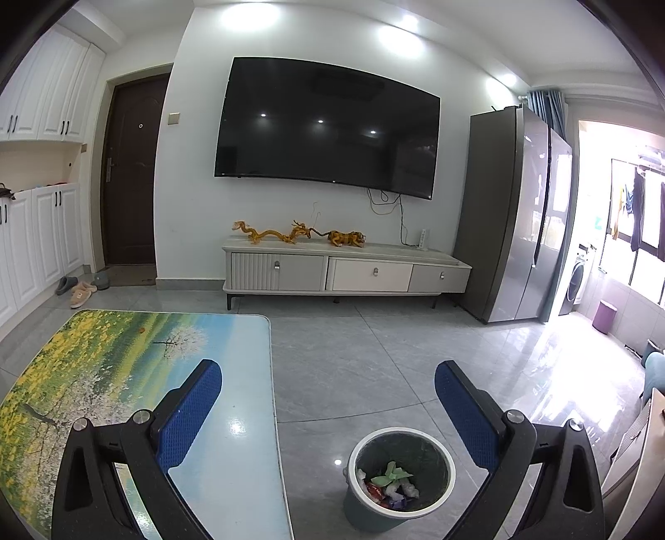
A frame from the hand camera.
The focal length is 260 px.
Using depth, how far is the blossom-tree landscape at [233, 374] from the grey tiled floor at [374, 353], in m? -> around 1.01 m
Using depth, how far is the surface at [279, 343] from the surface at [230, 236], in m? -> around 0.84 m
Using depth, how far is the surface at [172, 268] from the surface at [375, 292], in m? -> around 1.49 m
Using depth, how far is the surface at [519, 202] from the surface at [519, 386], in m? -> around 1.23 m
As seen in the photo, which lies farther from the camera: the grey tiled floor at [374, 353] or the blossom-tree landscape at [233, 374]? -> the grey tiled floor
